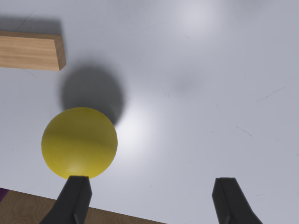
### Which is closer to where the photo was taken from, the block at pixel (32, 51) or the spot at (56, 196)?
The block at pixel (32, 51).

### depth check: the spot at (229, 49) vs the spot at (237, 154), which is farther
The spot at (237, 154).

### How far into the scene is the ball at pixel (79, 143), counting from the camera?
169 mm.

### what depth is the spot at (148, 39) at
182 mm.

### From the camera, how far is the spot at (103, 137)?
180 mm.

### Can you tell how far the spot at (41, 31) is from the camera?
182 mm.

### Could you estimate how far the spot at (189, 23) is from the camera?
174 mm.

